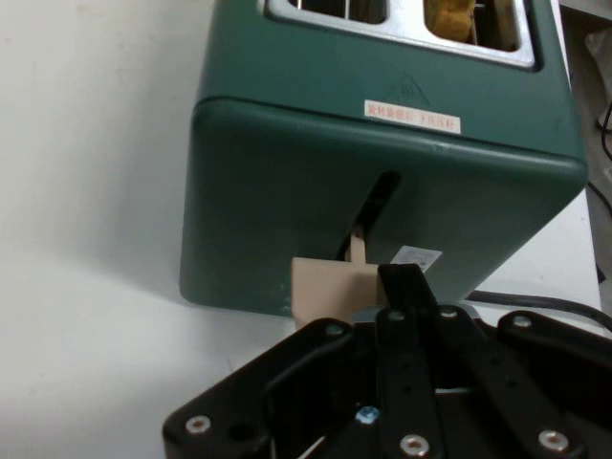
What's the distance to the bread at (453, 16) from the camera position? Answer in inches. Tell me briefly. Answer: I'd estimate 9.2 in.
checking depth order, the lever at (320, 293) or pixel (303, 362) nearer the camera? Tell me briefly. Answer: Looks like pixel (303, 362).
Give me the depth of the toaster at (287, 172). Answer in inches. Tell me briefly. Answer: I'd say 7.6 in.
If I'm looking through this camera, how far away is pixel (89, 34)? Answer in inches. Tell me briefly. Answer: About 15.3 in from the camera.
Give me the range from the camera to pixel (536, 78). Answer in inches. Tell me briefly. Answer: Around 8.0 in.
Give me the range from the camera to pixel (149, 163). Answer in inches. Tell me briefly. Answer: It's 13.8 in away.
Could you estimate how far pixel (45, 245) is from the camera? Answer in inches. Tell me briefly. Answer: Depth: 12.4 in.
